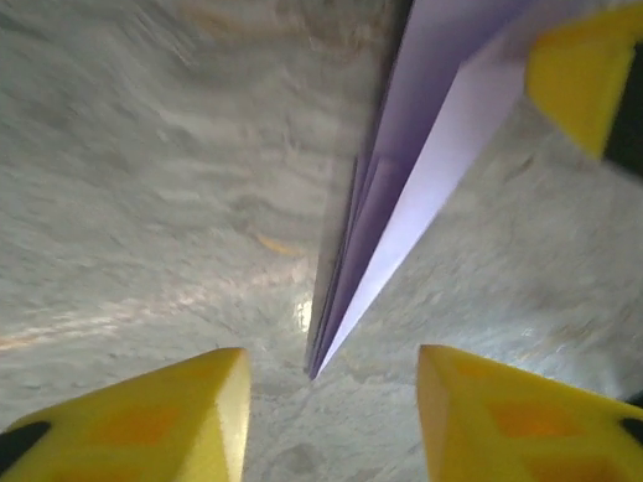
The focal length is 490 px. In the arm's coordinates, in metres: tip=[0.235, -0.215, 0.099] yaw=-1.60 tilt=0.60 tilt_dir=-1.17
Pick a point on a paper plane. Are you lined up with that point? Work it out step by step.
Paper plane: pixel (424, 146)
Going straight down, the gripper lands at: (196, 247)
Error right in the image ≈ 0.091 m
Error up in the image ≈ 0.030 m
Image right, in the arm's axes = (cos(yaw), sin(yaw)) = (cos(-1.60), sin(-1.60)) = (-0.029, -1.000)
Image up, in the arm's axes = (-sin(yaw), cos(yaw)) = (1.000, -0.029)
Move = error right × image right + error up × image up = 0.091 × (-0.029, -1.000) + 0.030 × (1.000, -0.029) = (0.027, -0.092) m
Target = tip + move = (0.235, -0.215) + (0.027, -0.092) = (0.262, -0.307) m
Distance to move = √(0.027² + (-0.092)²) = 0.096 m
Lined up (within 0.02 m)? 0.096 ≥ 0.02, so no
